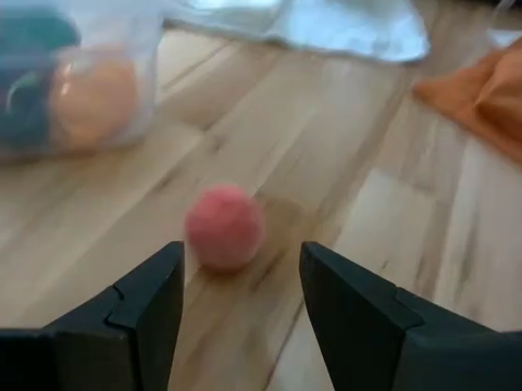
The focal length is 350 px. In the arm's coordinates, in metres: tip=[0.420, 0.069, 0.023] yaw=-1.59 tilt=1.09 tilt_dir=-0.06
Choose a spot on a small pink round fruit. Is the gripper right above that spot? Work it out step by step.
Small pink round fruit: at (225, 218)
Where the gripper would land: (236, 306)
Offset right in the image ≈ -0.006 m
Offset up in the image ≈ 0.022 m
Image right, in the arm's axes = (cos(yaw), sin(yaw)) = (cos(-1.59), sin(-1.59)) = (-0.019, -1.000)
Image up, in the arm's axes = (-sin(yaw), cos(yaw)) = (1.000, -0.019)
Move = offset right · image right + offset up · image up = -0.006 · (-0.019, -1.000) + 0.022 · (1.000, -0.019) = (0.022, 0.006) m
Goal = tip + move = (0.420, 0.069) + (0.022, 0.006) = (0.442, 0.075) m
Length of the move = √(0.022² + 0.006²) = 0.023 m
Lined up (within 0.02 m)? 0.023 ≥ 0.02, so no
